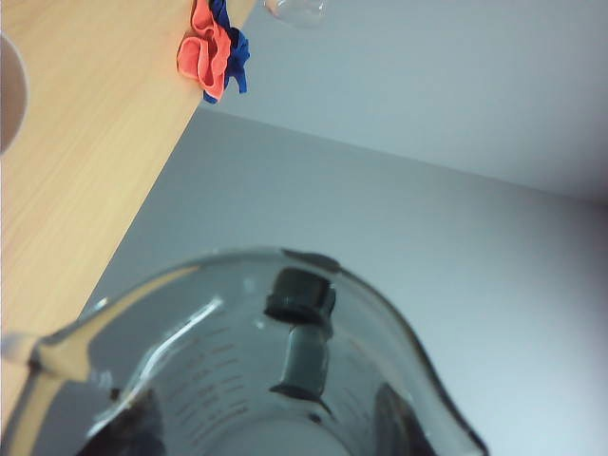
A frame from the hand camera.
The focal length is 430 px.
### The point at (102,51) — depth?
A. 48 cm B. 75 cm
A

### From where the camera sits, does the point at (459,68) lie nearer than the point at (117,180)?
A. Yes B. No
B

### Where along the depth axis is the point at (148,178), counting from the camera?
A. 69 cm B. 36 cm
A

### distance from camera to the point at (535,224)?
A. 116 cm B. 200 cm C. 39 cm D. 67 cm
B

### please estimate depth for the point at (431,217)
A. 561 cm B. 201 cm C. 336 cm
B

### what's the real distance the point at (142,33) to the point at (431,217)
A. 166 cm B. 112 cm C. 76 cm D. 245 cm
A

